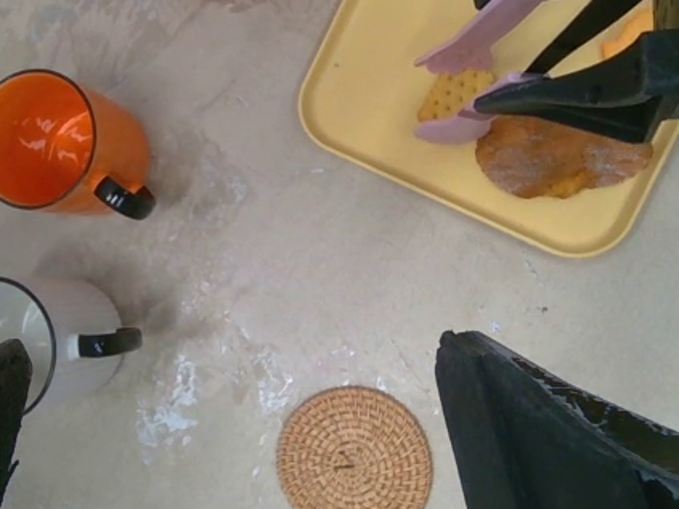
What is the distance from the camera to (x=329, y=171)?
0.46 meters

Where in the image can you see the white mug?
[15, 329]

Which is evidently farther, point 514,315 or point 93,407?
point 93,407

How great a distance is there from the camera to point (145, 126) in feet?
1.59

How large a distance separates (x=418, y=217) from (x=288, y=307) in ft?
0.34

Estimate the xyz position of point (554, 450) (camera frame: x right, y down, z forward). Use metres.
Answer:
(0.028, 0.026, 0.096)

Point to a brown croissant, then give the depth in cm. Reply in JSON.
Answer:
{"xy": [561, 158], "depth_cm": 41.9}

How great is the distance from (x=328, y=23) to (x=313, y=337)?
21.3cm

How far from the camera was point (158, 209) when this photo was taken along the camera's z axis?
48.2 cm

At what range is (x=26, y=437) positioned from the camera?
493mm

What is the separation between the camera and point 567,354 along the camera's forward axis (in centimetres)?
43.6

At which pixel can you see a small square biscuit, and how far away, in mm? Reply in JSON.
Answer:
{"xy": [451, 97], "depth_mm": 439}

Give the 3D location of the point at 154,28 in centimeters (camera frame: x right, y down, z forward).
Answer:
(-13.5, -16.5, 48.8)

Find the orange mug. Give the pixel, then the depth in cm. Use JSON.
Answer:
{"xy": [55, 145], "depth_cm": 46.8}

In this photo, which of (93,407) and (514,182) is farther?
(93,407)

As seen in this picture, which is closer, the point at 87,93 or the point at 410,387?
the point at 87,93

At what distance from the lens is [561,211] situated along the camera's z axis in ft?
1.44

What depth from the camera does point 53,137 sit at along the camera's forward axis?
46.5 cm

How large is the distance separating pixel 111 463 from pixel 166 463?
1.65 inches

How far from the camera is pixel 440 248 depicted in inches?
17.74
